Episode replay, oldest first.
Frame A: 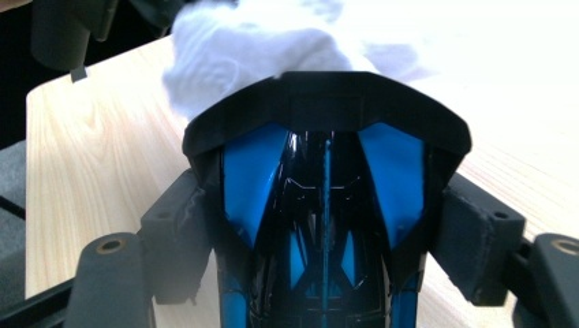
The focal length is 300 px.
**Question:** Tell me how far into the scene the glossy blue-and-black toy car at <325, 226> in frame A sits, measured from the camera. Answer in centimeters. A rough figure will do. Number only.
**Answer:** 8

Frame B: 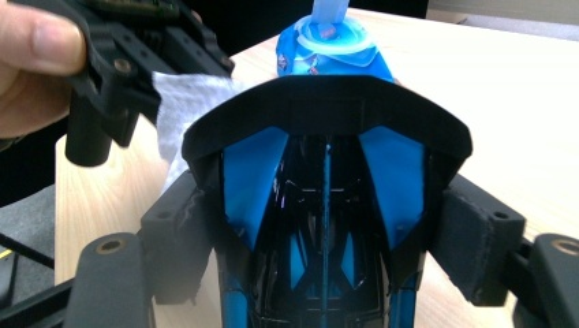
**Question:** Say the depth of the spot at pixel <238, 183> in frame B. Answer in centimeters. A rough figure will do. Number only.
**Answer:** 7

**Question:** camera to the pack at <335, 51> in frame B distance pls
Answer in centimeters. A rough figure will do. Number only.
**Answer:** 29

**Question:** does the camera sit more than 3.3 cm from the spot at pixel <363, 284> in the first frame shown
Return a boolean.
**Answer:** true

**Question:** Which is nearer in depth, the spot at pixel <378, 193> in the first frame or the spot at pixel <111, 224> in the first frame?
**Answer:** spot at pixel <378, 193> in the first frame

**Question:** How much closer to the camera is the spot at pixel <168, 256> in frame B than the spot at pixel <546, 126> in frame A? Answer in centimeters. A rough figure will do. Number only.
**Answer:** 18

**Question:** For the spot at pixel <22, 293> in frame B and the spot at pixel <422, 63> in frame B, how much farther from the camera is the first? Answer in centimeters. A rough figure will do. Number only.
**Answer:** 75

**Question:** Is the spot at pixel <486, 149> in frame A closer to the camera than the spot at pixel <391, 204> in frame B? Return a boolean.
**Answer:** false

